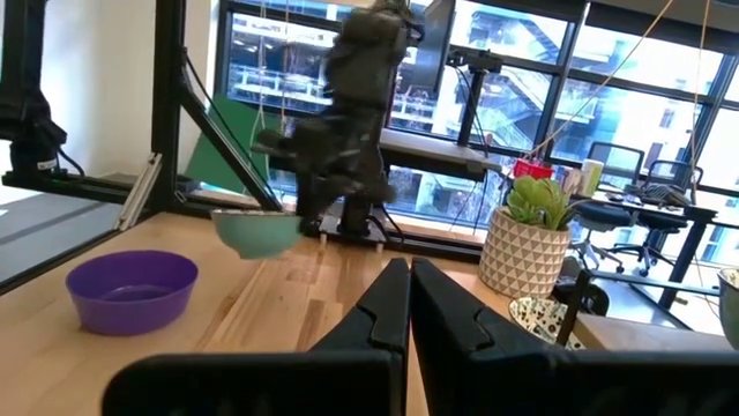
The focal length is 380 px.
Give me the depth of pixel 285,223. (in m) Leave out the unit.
0.43
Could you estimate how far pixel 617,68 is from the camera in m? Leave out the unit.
3.27
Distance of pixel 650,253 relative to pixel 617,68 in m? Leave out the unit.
1.69
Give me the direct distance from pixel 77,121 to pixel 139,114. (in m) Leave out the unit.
0.40
